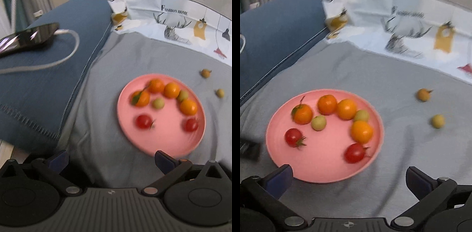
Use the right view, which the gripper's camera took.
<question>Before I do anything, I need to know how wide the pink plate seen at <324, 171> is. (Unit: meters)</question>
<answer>approx. 0.197 m</answer>
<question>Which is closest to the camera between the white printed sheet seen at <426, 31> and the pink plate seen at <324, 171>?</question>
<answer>the pink plate</answer>
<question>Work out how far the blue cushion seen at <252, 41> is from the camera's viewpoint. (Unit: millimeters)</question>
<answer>approx. 331 mm</answer>
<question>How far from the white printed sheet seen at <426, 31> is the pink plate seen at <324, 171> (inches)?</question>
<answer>approx. 21.5 in</answer>
